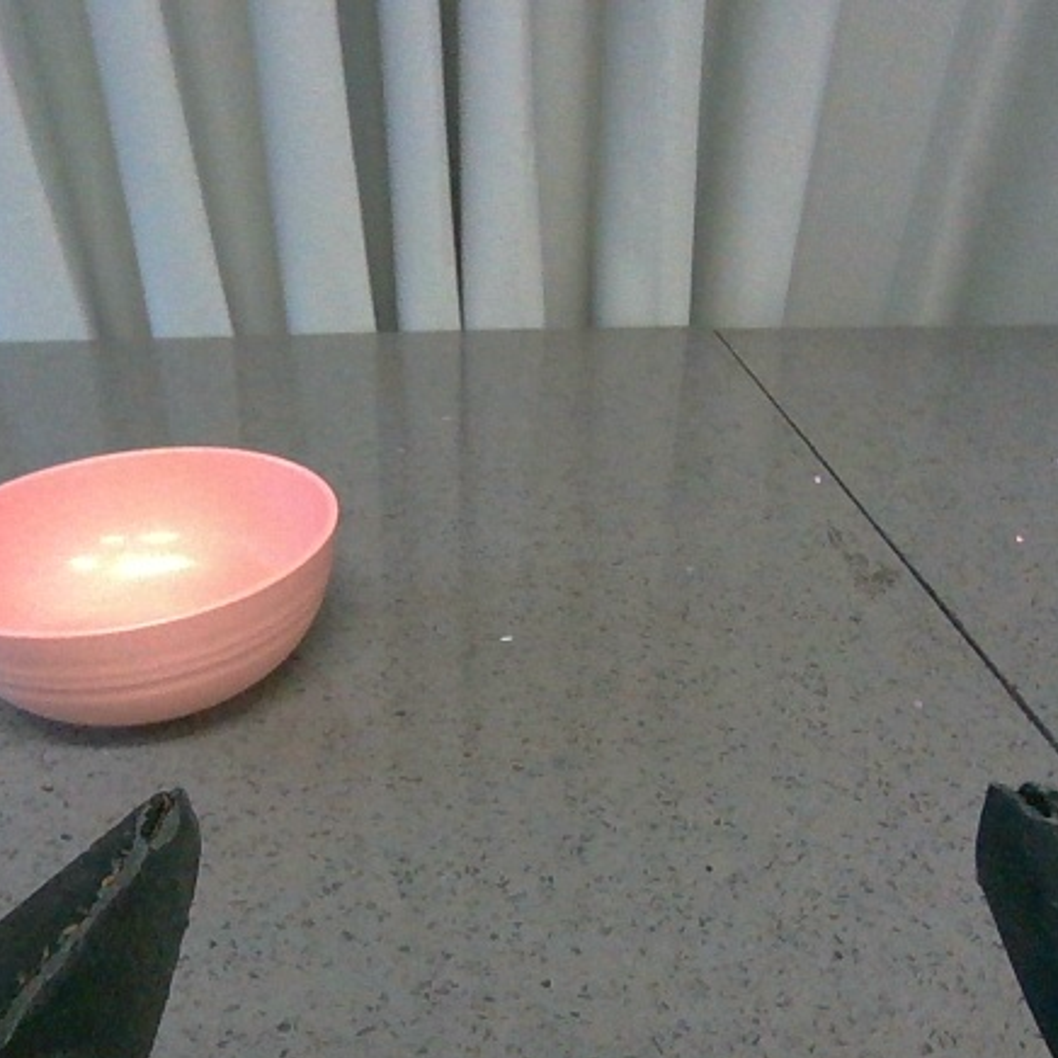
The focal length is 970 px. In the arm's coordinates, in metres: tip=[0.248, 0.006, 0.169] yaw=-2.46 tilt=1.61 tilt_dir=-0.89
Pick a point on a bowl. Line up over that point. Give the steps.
Bowl: pixel (122, 586)
Where the gripper would land: below the image
Gap right in the image ≈ -0.148 m
Gap up in the image ≈ 0.249 m
Image right, in the arm's axes = (cos(yaw), sin(yaw)) = (cos(-2.46), sin(-2.46)) = (-0.777, -0.630)
Image up, in the arm's axes = (-sin(yaw), cos(yaw)) = (0.630, -0.777)
Move = gap right × image right + gap up × image up = -0.148 × (-0.777, -0.630) + 0.249 × (0.630, -0.777) = (0.272, -0.100) m
Goal = tip + move = (0.248, 0.006) + (0.272, -0.100) = (0.520, -0.094) m
Distance to move = √(0.272² + (-0.100)²) = 0.290 m
Lined up already (within 0.02 m)? 0.290 ≥ 0.02, so no
